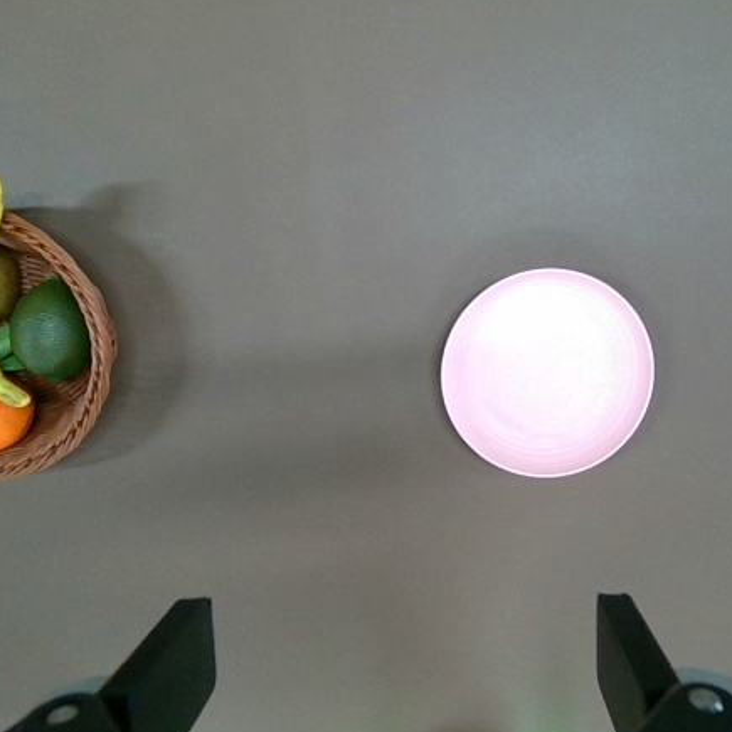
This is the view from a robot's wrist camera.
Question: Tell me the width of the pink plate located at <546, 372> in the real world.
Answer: Around 19.9 cm across.

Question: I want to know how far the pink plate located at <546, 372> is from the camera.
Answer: About 61.7 cm.

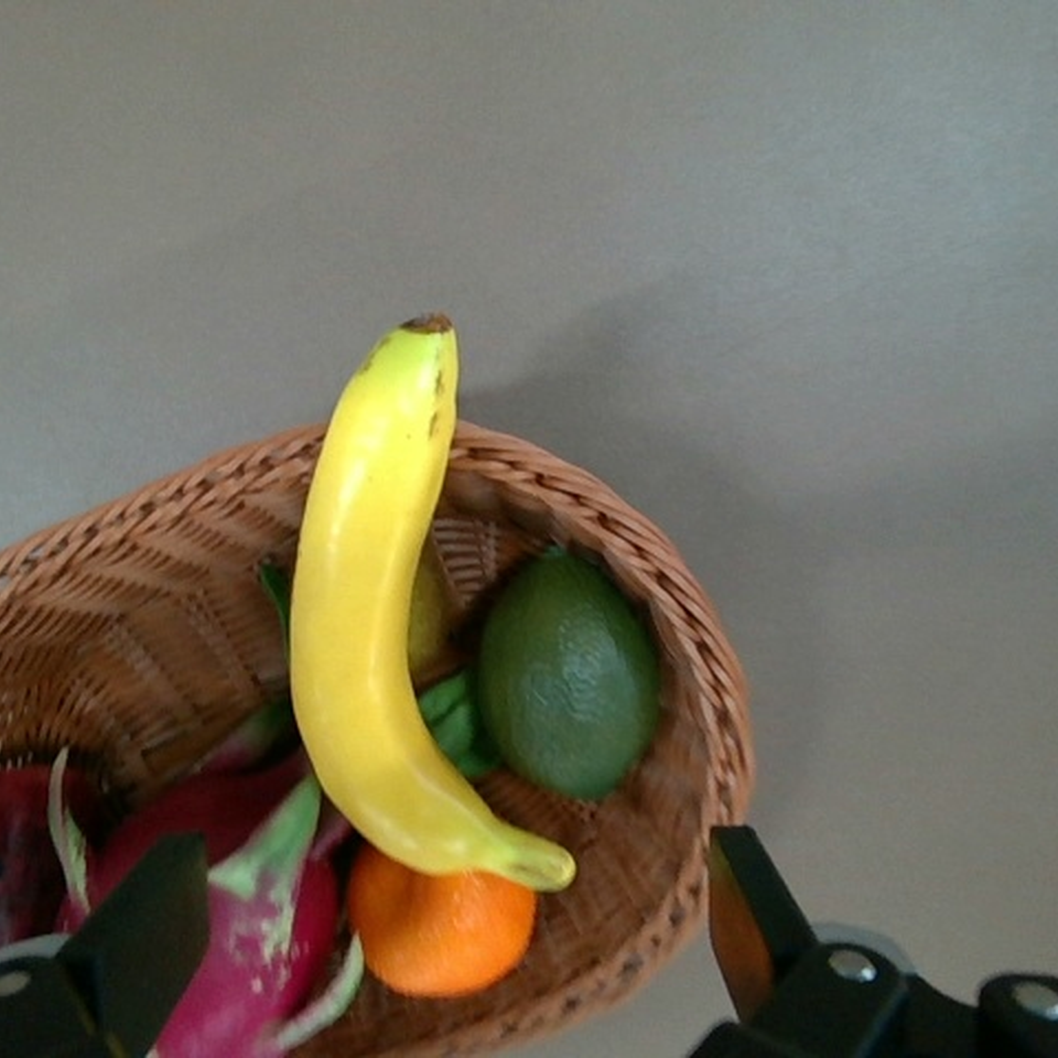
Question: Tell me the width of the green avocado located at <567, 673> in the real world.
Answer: Around 7.3 cm across.

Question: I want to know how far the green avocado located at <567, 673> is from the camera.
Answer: About 28.4 cm.

